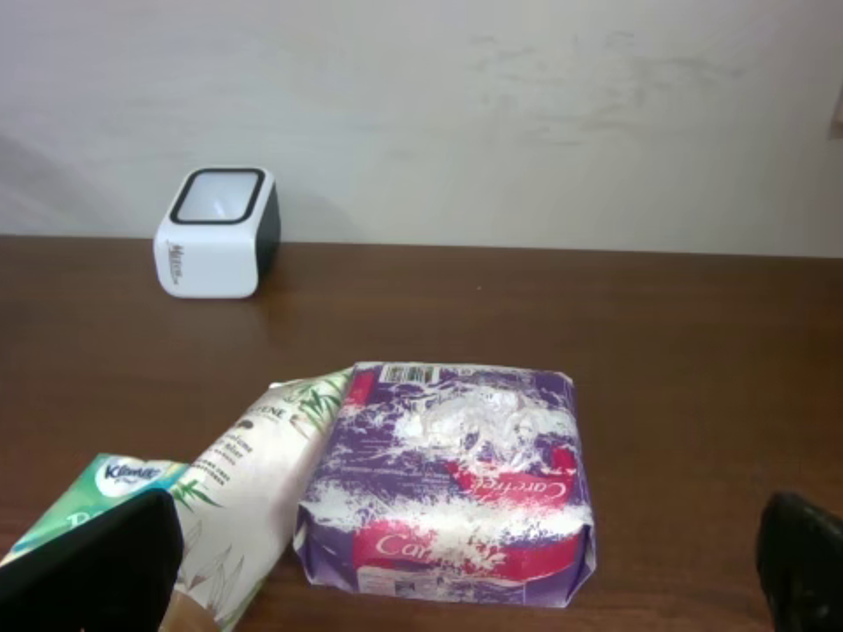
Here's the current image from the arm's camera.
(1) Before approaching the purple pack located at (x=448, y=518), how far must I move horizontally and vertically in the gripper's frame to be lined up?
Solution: 6mm to the left, 107mm down
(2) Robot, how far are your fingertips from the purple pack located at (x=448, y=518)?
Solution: 154mm
